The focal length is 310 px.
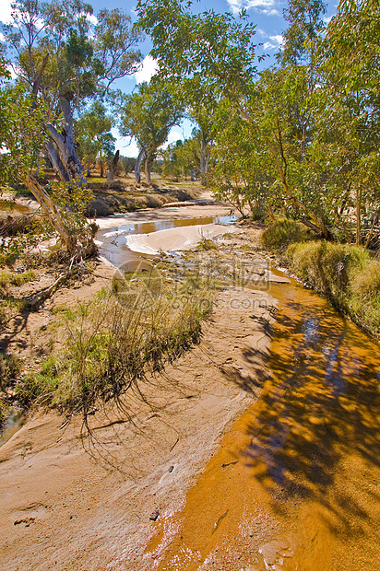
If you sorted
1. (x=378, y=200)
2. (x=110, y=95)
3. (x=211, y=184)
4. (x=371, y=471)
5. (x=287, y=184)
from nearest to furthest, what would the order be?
(x=371, y=471), (x=378, y=200), (x=287, y=184), (x=211, y=184), (x=110, y=95)

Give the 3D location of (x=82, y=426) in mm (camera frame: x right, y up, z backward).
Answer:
(-1157, -1525, -3309)

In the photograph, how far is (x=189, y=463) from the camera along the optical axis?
298 centimetres

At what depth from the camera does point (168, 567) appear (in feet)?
7.00

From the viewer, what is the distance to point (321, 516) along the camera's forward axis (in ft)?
8.25

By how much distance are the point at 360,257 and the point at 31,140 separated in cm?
773

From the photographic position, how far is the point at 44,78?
22.3 m

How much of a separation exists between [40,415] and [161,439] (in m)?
1.44

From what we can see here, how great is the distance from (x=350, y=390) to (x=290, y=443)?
1518 millimetres

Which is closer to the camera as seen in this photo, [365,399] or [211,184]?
[365,399]

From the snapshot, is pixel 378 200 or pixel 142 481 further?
pixel 378 200

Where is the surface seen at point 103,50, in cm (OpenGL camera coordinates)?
(-661, 1806, -2355)

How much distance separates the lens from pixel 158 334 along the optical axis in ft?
16.0

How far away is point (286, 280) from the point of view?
30.0 feet

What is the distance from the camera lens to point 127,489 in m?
2.66

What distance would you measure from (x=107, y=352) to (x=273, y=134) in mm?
7332

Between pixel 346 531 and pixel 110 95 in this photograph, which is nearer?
pixel 346 531

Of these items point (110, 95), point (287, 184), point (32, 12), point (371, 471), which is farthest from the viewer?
point (110, 95)

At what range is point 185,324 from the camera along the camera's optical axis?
17.1 ft

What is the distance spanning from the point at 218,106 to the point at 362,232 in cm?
596

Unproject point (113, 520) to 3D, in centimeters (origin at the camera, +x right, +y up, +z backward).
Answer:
(-60, -185, -241)

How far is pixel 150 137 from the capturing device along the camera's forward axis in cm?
3550

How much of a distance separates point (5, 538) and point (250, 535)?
5.98ft
